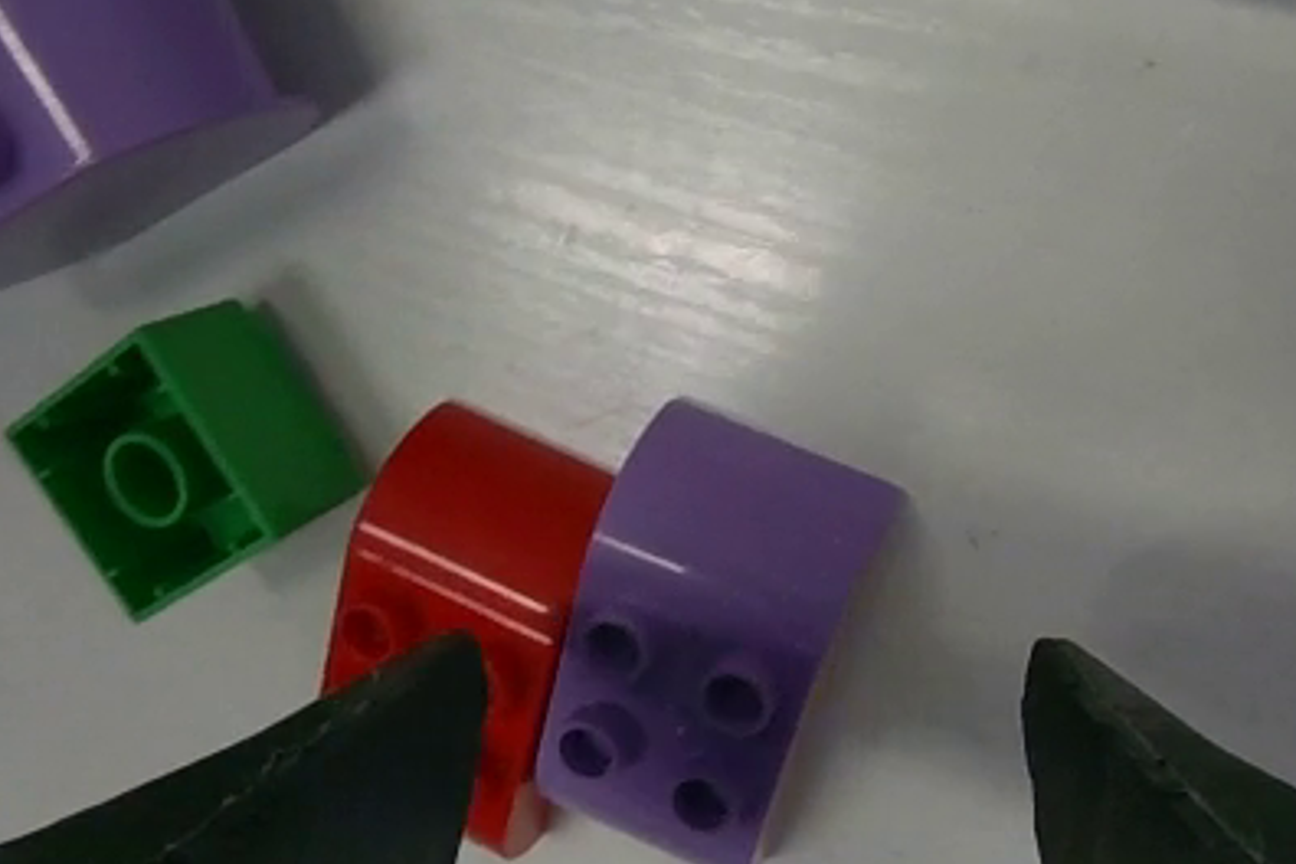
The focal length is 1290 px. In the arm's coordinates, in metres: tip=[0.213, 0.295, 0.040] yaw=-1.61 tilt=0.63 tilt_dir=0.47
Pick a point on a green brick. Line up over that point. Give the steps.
Green brick: at (181, 453)
Where the gripper would land: (768, 650)
Gap right in the picture ~ -0.079 m
Gap up in the picture ~ 0.019 m
Picture right, in the arm's axes = (cos(yaw), sin(yaw)) = (cos(-1.61), sin(-1.61)) = (-0.039, -0.999)
Picture up, in the arm's axes = (-sin(yaw), cos(yaw)) = (0.999, -0.039)
Move = gap right * picture right + gap up * picture up = -0.079 * (-0.039, -0.999) + 0.019 * (0.999, -0.039) = (0.022, 0.078) m
Goal = tip + move = (0.213, 0.295) + (0.022, 0.078) = (0.235, 0.373) m
Length of the move = sqrt(0.022**2 + 0.078**2) = 0.081 m
Lined up before moving (within 0.02 m)? 0.081 >= 0.02, so no
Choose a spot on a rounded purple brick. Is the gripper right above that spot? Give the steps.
Rounded purple brick: at (1, 57)
Where the gripper would land: (768, 650)
Gap right in the picture ~ -0.075 m
Gap up in the picture ~ 0.068 m
Picture right, in the arm's axes = (cos(yaw), sin(yaw)) = (cos(-1.61), sin(-1.61)) = (-0.039, -0.999)
Picture up, in the arm's axes = (-sin(yaw), cos(yaw)) = (0.999, -0.039)
Move = gap right * picture right + gap up * picture up = -0.075 * (-0.039, -0.999) + 0.068 * (0.999, -0.039) = (0.071, 0.072) m
Goal = tip + move = (0.213, 0.295) + (0.071, 0.072) = (0.284, 0.367) m
Length of the move = sqrt(0.071**2 + 0.072**2) = 0.101 m
Lined up (within 0.02 m)? 0.101 >= 0.02, so no
